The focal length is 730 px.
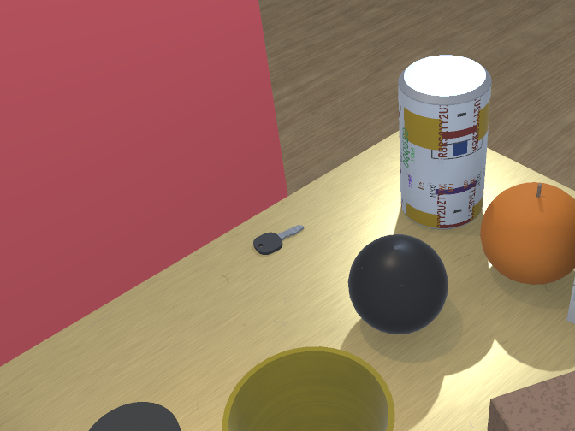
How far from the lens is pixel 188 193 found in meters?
0.922

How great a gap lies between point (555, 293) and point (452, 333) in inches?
3.27

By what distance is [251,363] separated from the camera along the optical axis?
49.2 cm

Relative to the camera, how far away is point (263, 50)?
2.928 ft

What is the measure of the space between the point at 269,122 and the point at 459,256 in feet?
1.517

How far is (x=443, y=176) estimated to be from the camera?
531mm

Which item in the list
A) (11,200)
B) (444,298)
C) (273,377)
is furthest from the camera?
(11,200)

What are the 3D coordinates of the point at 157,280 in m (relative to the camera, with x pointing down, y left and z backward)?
(0.050, 0.100, -0.565)

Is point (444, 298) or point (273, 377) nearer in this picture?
point (273, 377)

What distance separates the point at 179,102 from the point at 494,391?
20.93 inches

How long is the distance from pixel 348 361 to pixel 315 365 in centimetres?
2.0

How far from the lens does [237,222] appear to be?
1.001 meters

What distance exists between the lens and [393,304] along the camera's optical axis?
1.490ft

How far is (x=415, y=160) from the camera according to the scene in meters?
0.534

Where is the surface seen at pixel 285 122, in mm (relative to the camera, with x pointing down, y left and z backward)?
(-238, 5, -1870)

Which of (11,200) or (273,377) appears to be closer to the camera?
(273,377)

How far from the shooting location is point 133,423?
37.2 cm
